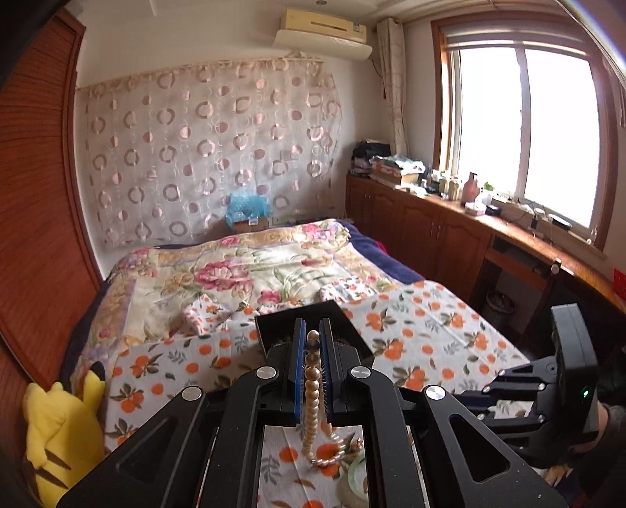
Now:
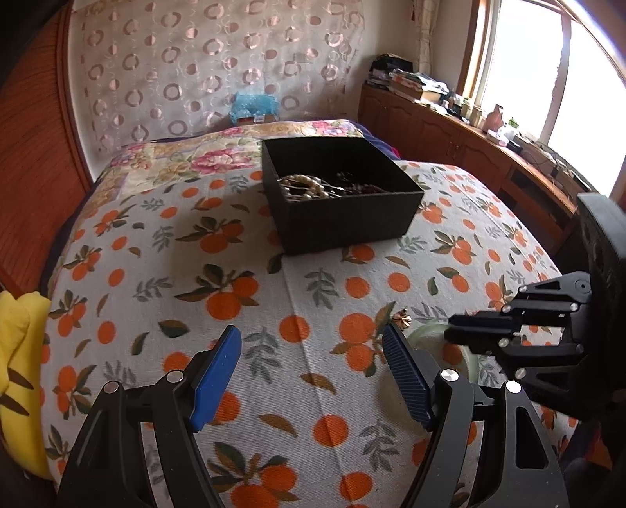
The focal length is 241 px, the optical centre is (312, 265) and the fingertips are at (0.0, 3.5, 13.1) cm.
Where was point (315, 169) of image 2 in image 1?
[296, 330]
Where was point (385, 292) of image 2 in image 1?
[347, 428]
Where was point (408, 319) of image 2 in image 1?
[362, 444]
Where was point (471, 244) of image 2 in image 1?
[425, 370]
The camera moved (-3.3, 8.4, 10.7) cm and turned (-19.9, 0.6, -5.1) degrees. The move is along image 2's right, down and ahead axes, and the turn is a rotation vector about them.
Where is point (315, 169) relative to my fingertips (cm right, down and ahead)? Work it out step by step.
Same point in image 1: (296, 330)
Lens distortion: too large to triangulate
Estimated depth ≈ 27.3 cm
Right of the camera ≈ 0.3 cm
Down from the camera ≈ -11.6 cm
Offset = (right, down, depth) - fingertips = (0.3, -11.6, 27.3) - (0.0, 3.5, 13.1) = (0.3, -15.1, 14.2) cm
Between the fingers? no
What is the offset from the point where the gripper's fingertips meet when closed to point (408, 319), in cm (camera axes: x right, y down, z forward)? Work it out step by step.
Same point in image 1: (362, 444)
Lens distortion: significant, but it mostly cancels in the depth
Without the rotation = (362, 444) rotated by (19.9, -0.6, 5.1) degrees = (341, 340)
Disparity in x = 341 - 408 = -67 px
Pixels from centre = 341 - 312 = 29 px
Depth = (focal length · move right - pixels from centre · move ahead) / disparity = (241 · (-3.3) - 29 · 10.7) / (-67) = (-795.3 - 310.3) / (-67) = -1105.6 / (-67) = 16.5 cm
Right of the camera ≈ 7.0 cm
Down from the camera ≈ 4.0 cm
Offset = (right, down, depth) - fingertips = (7.0, 4.0, 16.5) - (0.0, 3.5, 13.1) = (7.0, 0.5, 3.4) cm
Between the fingers? no
